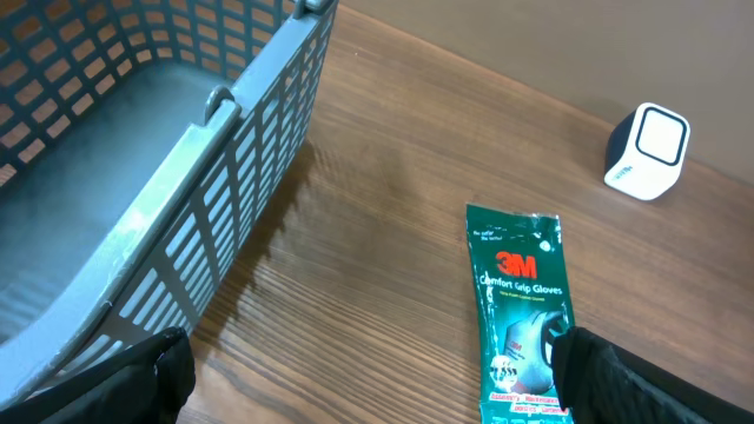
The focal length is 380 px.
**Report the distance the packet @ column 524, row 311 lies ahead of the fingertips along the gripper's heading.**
About 0.284 meters

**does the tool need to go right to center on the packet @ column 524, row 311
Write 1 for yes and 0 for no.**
1

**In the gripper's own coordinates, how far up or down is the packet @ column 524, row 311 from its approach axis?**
0.232 meters down

